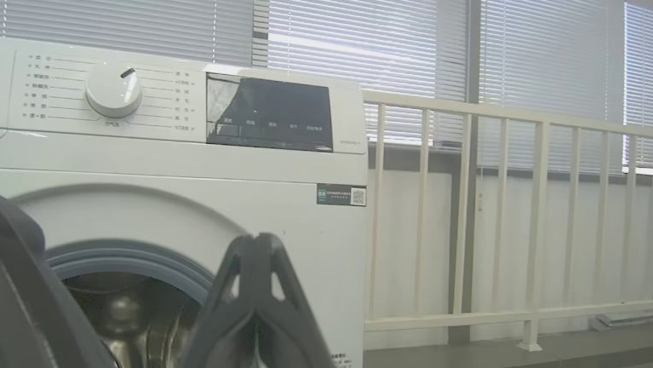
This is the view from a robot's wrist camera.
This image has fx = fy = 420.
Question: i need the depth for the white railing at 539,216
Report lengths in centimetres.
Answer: 160.7 cm

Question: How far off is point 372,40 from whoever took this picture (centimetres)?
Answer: 153.5 cm

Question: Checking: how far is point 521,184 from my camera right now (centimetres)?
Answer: 163.4 cm

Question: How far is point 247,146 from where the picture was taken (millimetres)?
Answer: 450 mm

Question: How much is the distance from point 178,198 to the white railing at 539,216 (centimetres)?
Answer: 148.4 cm

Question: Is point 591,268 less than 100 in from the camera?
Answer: Yep

